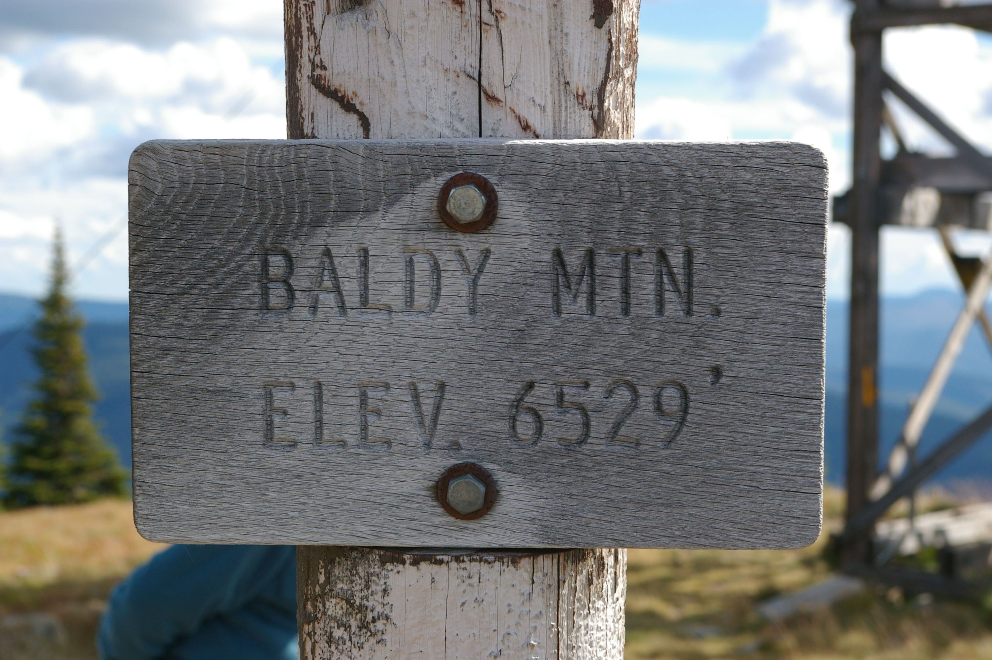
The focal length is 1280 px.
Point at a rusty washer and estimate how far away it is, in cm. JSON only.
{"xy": [467, 203], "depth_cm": 54.8}
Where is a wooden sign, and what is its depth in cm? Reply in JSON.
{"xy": [477, 343], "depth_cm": 55.5}
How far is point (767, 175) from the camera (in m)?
0.553
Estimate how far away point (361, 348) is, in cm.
55.7
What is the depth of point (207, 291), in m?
0.564
